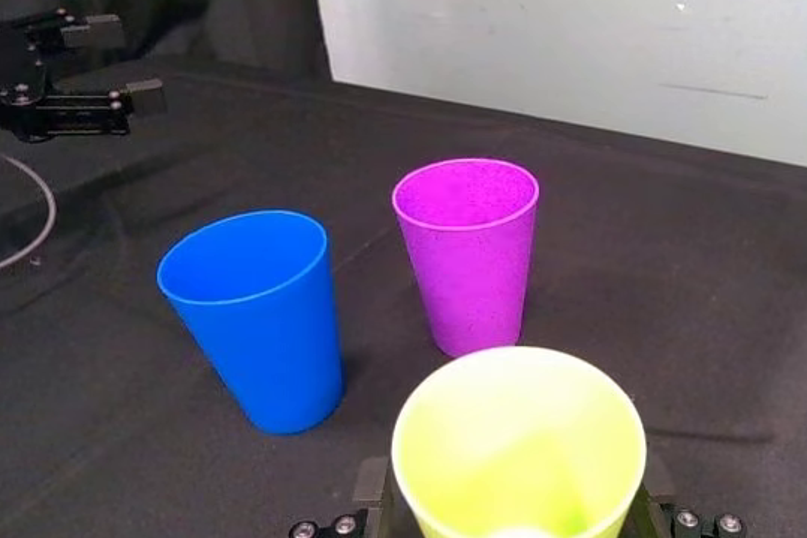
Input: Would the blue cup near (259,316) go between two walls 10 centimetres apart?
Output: Yes
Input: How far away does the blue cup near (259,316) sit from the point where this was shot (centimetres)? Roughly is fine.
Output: 21 centimetres
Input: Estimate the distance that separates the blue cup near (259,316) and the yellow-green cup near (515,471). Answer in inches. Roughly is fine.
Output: 4 inches
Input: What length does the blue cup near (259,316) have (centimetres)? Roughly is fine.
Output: 9 centimetres
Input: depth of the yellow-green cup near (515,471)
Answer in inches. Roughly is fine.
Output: 7 inches
